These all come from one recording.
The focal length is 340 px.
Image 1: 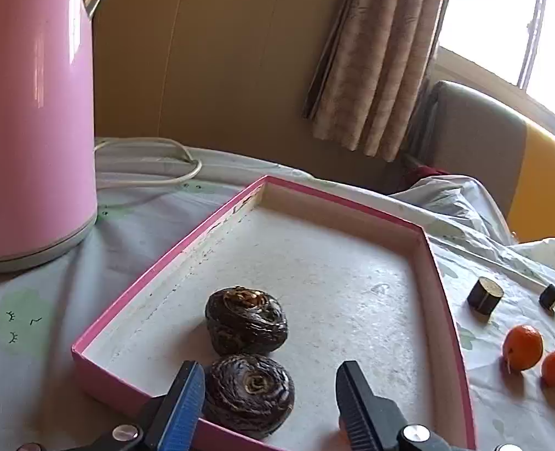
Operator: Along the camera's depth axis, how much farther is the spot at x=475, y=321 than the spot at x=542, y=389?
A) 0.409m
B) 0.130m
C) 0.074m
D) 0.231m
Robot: C)
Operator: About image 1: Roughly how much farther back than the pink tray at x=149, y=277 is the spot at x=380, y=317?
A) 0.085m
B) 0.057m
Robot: B)
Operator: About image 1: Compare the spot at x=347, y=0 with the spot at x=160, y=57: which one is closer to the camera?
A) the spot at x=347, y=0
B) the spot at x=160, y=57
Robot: A)
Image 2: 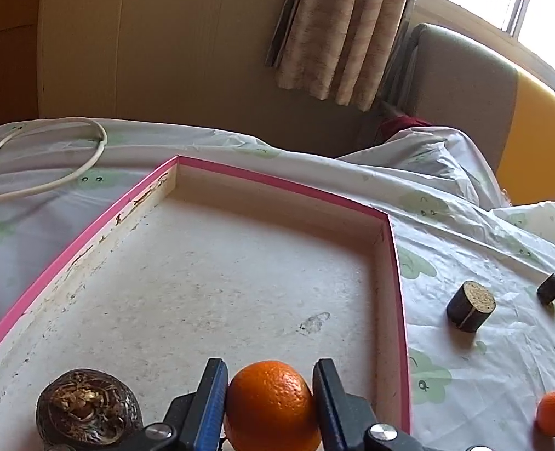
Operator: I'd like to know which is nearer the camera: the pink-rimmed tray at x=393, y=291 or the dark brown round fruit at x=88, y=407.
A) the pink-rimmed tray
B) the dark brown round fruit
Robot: B)
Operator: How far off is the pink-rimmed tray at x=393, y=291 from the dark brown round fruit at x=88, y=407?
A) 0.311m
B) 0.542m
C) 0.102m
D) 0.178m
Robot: D)
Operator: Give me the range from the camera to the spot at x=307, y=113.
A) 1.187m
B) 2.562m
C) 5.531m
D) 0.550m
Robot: A)
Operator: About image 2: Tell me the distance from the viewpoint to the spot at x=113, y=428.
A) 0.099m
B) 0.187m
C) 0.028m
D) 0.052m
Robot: A)
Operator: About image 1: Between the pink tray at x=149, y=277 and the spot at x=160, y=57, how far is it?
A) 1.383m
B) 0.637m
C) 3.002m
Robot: A)
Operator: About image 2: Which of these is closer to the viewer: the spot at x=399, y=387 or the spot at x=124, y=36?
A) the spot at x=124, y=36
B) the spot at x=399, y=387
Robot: B)
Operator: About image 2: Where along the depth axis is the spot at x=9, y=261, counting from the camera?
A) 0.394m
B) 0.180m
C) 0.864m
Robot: B)
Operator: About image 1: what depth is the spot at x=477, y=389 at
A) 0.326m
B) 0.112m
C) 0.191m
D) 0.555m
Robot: C)
